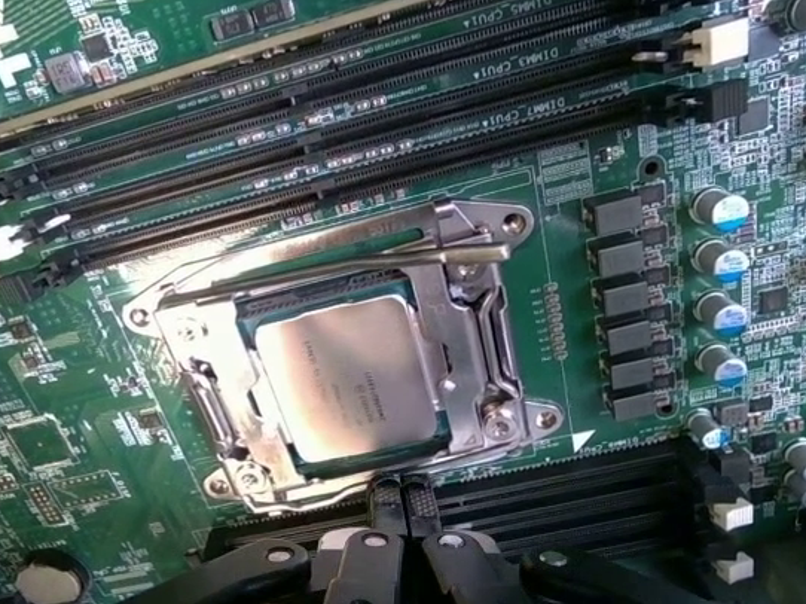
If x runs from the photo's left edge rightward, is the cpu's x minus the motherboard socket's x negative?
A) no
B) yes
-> B
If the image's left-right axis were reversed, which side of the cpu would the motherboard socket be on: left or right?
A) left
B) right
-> A
